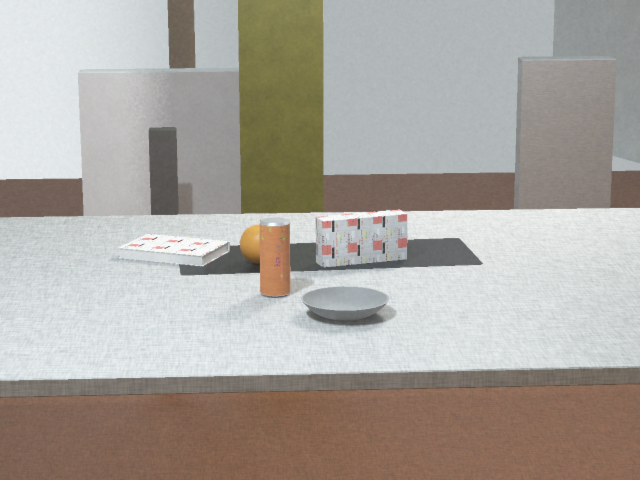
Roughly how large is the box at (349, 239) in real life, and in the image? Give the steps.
Actual span: about 17.6 cm
Edge pixels: (316, 242), (406, 234)
Apparent span = sqrt((406 - 316)^2 + (242 - 234)^2) = 90 px
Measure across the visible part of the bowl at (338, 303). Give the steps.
Actual span: about 13.8 cm
Edge pixels: (304, 303), (386, 303)
Apparent span = 386 - 304 = 82 px
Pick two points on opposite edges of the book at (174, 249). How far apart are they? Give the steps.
Actual span: about 19.4 cm
Edge pixels: (123, 245), (223, 254)
Apparent span = sqrt((223 - 123)^2 + (254 - 245)^2) = 100 px
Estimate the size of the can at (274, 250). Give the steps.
Actual span: about 14.0 cm
Edge pixels: (274, 217), (274, 297)
Apparent span = 297 - 217 = 80 px
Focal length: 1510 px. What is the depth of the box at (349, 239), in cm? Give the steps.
Distance = focal length * actual span / apparent span = 1510 * 17.6 / 90 = 295.3 cm
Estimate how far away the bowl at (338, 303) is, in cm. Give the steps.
Distance = focal length * actual span / apparent span = 1510 * 13.8 / 82 = 254.1 cm
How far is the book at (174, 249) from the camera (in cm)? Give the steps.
Distance = focal length * actual span / apparent span = 1510 * 19.4 / 100 = 292.9 cm
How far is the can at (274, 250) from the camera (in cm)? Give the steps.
Distance = focal length * actual span / apparent span = 1510 * 14.0 / 80 = 264.2 cm
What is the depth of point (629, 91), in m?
7.66
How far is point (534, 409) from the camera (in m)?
4.17
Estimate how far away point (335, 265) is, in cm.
283.6
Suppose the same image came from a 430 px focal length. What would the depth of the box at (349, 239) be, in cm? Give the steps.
Distance = focal length * actual span / apparent span = 430 * 17.6 / 90 = 84.1 cm
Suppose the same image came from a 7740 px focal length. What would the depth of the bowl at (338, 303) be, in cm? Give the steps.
Distance = focal length * actual span / apparent span = 7740 * 13.8 / 82 = 1302.6 cm
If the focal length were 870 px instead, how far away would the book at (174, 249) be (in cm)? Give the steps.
Distance = focal length * actual span / apparent span = 870 * 19.4 / 100 = 168.8 cm
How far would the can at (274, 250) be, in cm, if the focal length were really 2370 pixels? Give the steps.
Distance = focal length * actual span / apparent span = 2370 * 14.0 / 80 = 414.8 cm
